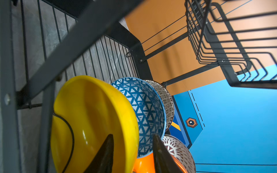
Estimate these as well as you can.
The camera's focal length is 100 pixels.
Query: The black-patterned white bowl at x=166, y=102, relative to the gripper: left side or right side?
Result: Right.
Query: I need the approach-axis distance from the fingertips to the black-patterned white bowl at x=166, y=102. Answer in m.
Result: 0.09 m.
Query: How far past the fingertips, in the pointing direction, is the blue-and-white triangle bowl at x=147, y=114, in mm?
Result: 56 mm.
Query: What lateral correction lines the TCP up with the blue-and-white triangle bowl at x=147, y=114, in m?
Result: Right 0.02 m.
